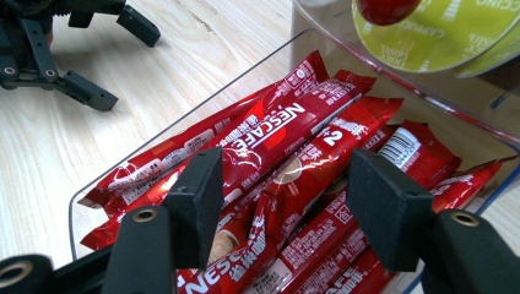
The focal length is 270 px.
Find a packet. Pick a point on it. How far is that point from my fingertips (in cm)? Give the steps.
Where the fingertips would meet: at (280, 162), depth ≈ 11.2 cm
Packet: at (287, 197), depth ≈ 10.7 cm
Ahead = object depth - fingertip depth = 10.7 - 11.2 = -0.5 cm
Right of the fingertips ≈ 0.2 cm
Down from the fingertips ≈ 1.4 cm
Distance = sqrt(ahead^2 + right^2 + down^2) = sqrt((-0.5)^2 + 0.2^2 + 1.4^2) = 1.5 cm
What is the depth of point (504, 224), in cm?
17.3
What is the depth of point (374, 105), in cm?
12.1
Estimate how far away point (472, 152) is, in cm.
10.9
